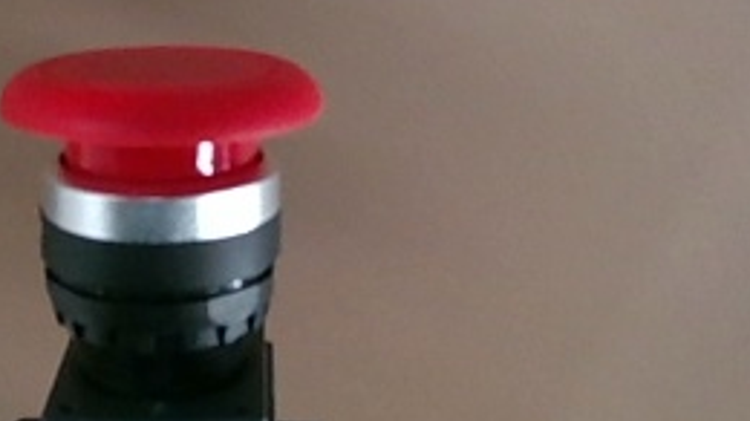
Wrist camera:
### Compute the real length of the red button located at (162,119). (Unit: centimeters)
3.6 cm.

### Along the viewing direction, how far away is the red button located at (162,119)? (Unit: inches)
4.9 in.

